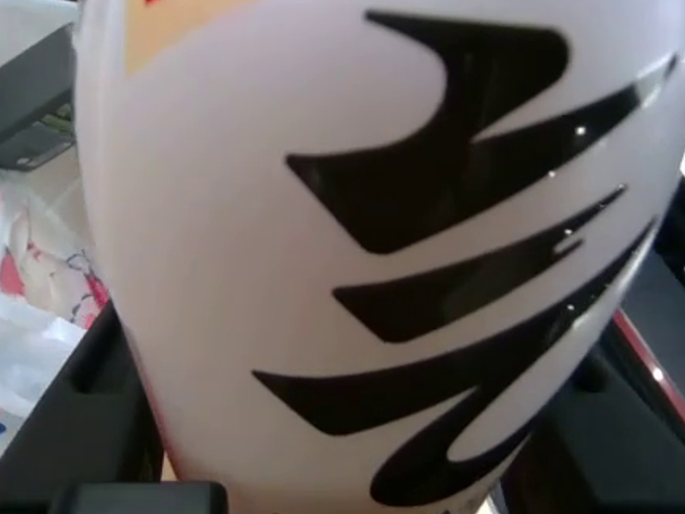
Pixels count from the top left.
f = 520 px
At what distance from the camera does the bottle seen at (413, 260) appear?
[a] 0.055 m
[b] 0.030 m
Answer:
[a] 0.055 m
Which is at less depth: the spot at pixel (14, 297) or the spot at pixel (522, 347)?
[a] the spot at pixel (14, 297)
[b] the spot at pixel (522, 347)
Answer:
[b] the spot at pixel (522, 347)
In terms of distance to the camera, which is greater: the spot at pixel (18, 33) or the spot at pixel (654, 446)?
[a] the spot at pixel (654, 446)
[b] the spot at pixel (18, 33)
Answer:
[b] the spot at pixel (18, 33)
Can you tell if the spot at pixel (369, 67) is more than 0.026 m away from the camera?
[a] Yes
[b] No
Answer:
[a] Yes
Camera distance of the spot at pixel (197, 398)?
[a] 0.124 m
[b] 0.066 m
Answer:
[b] 0.066 m
What's the distance from my viewpoint to the spot at pixel (533, 57)?
[a] 0.016 m
[b] 0.086 m
[c] 0.049 m
[d] 0.028 m
Answer:
[c] 0.049 m
From the bottle seen at (413, 260), how far is the spot at pixel (18, 33)?
[a] 0.325 m
[b] 0.167 m
Answer:
[a] 0.325 m
Could you tell me how far apart the spot at pixel (14, 297) and the spot at pixel (369, 67) really are?
[a] 0.625 m
[b] 0.135 m
[c] 0.290 m
Answer:
[c] 0.290 m
